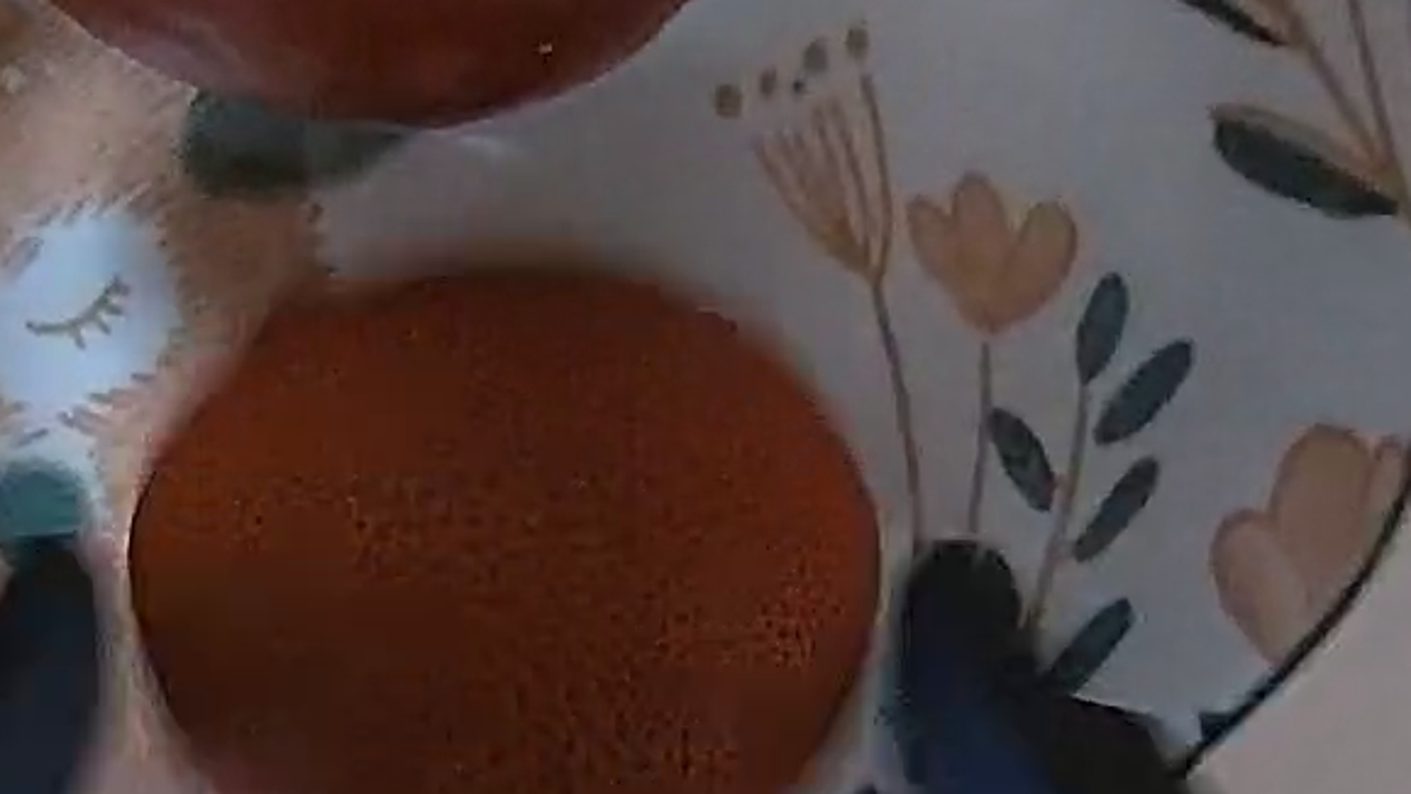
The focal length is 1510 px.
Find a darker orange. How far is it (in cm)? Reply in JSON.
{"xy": [504, 570], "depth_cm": 9.5}
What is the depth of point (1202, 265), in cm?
12.4
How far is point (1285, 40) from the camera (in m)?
0.119
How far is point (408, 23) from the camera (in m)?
0.099
